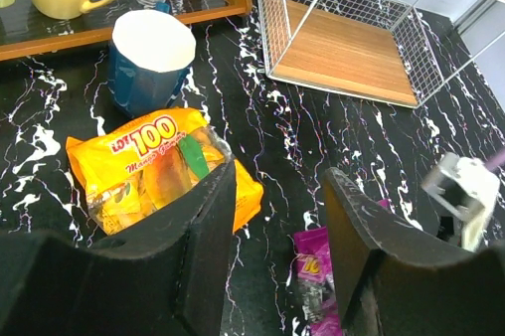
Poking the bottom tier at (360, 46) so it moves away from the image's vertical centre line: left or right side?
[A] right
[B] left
B
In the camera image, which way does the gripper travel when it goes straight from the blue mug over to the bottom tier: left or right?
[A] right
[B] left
A
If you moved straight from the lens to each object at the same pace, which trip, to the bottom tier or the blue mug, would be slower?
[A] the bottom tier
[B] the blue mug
A
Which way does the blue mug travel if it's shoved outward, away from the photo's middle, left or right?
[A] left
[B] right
A
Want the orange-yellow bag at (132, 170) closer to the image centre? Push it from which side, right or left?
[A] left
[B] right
A
